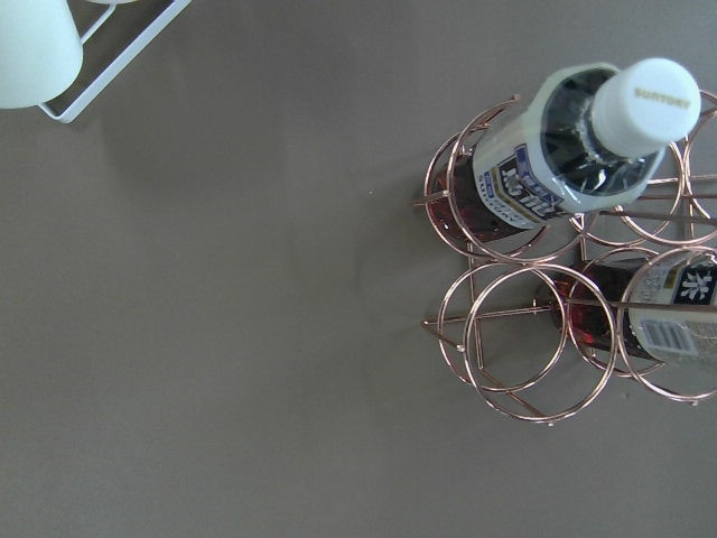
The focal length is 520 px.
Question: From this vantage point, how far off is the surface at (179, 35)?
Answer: 364 mm

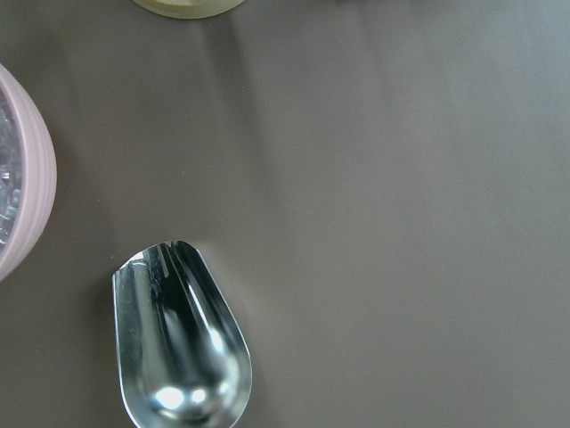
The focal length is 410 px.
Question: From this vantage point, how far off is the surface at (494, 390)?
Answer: 341 mm

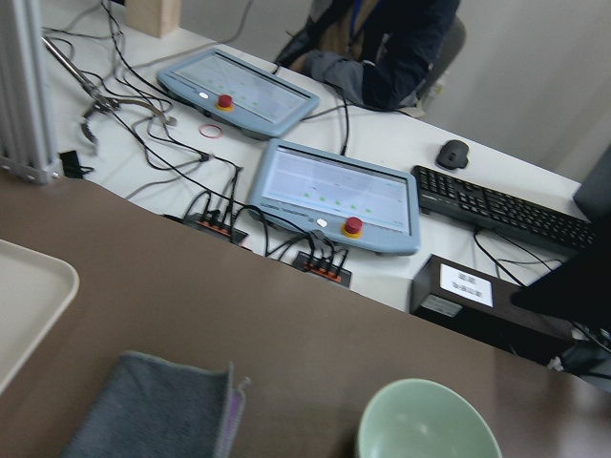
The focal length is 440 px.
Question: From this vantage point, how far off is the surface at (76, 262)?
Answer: 502 mm

